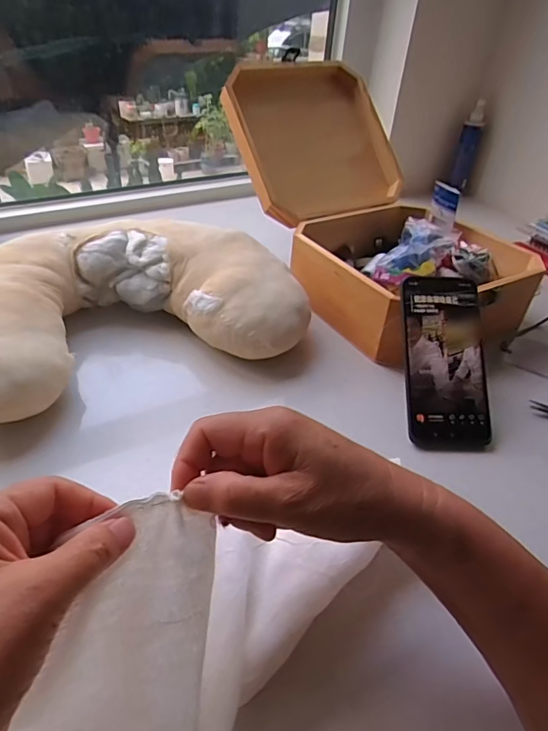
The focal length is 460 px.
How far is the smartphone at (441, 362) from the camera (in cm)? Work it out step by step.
Opposite edges: (441, 277), (451, 450)
Physical size across the view ~ 16.6 cm
Size in pixels = sqrt((451 - 441)**2 + (450 - 277)**2) = 173 px
Depth = focal length * physical size / size in pixels = 460 * 16.6 / 173 = 44.1 cm
